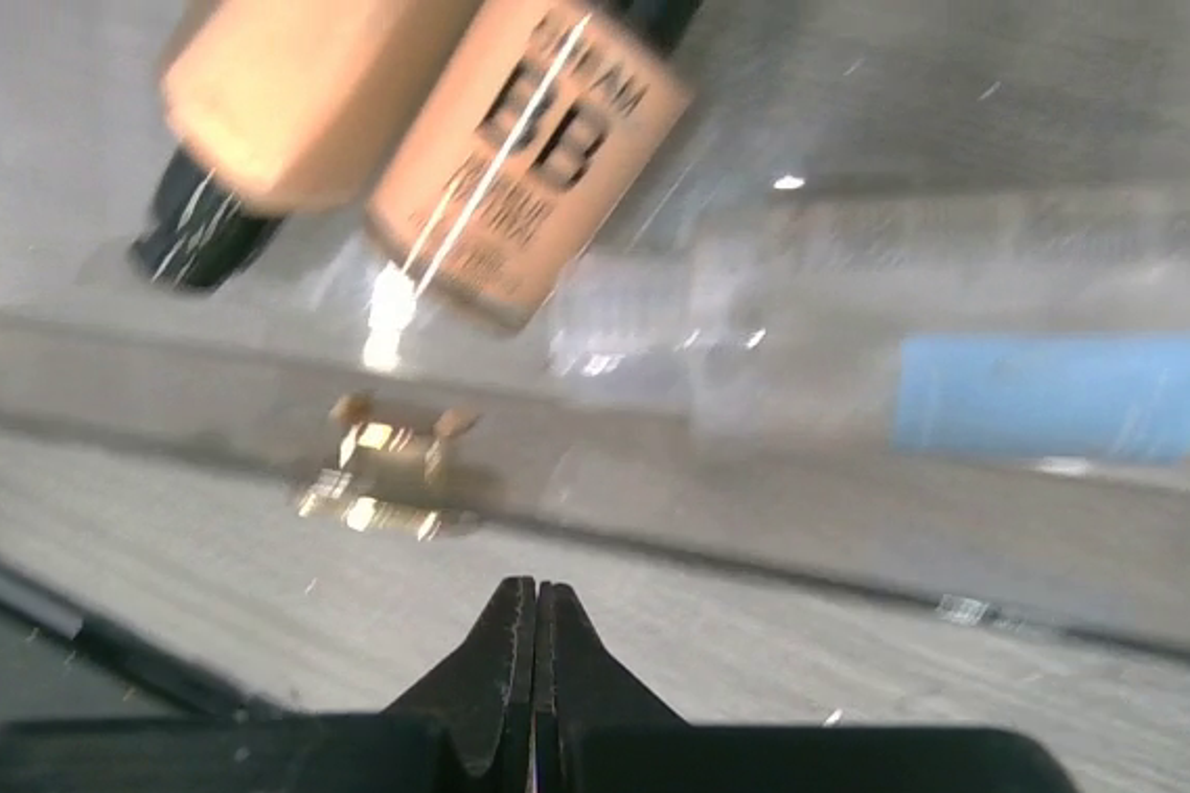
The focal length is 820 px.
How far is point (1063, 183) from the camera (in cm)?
20.6
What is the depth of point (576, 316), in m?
0.134
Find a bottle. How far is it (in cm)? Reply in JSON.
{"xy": [557, 99], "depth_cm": 12.2}
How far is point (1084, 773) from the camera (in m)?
0.244
